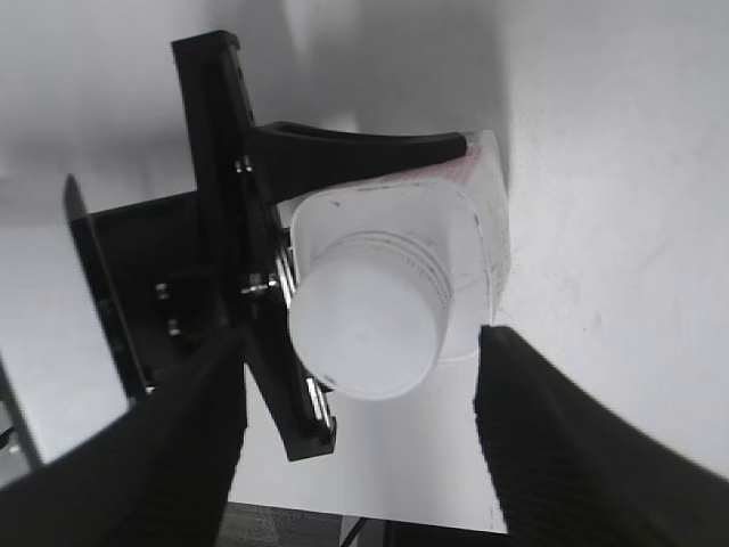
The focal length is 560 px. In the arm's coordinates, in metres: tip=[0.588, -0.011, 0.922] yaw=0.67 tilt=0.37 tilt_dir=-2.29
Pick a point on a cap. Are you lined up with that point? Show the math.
Cap: pixel (362, 324)
Where the gripper would land: (391, 315)
Offset right in the image ≈ -0.007 m
Offset up in the image ≈ -0.004 m
Image right, in the arm's axes = (cos(yaw), sin(yaw)) = (cos(0.67), sin(0.67)) = (0.784, 0.621)
Image up, in the arm's axes = (-sin(yaw), cos(yaw)) = (-0.621, 0.784)
Move = offset right × image right + offset up × image up = -0.007 × (0.784, 0.621) + (-0.004) × (-0.621, 0.784) = (-0.003, -0.007) m
New position = tip + move = (0.588, -0.011) + (-0.003, -0.007) = (0.585, -0.018) m
Distance to move = √((-0.003)² + (-0.007)²) = 0.008 m
Lined up (within 0.02 m)? 0.008 < 0.02, so yes
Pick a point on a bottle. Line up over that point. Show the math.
Bottle: pixel (460, 234)
Where the gripper would land: (391, 315)
Offset right in the image ≈ 0.010 m
Offset up in the image ≈ 0.008 m
Image right, in the arm's axes = (cos(yaw), sin(yaw)) = (cos(0.67), sin(0.67)) = (0.784, 0.621)
Image up, in the arm's axes = (-sin(yaw), cos(yaw)) = (-0.621, 0.784)
Move = offset right × image right + offset up × image up = 0.010 × (0.784, 0.621) + 0.008 × (-0.621, 0.784) = (0.003, 0.012) m
New position = tip + move = (0.588, -0.011) + (0.003, 0.012) = (0.591, 0.001) m
Distance to move = √(0.003² + 0.012²) = 0.012 m
Already lined up (within 0.02 m)? 0.012 < 0.02, so yes
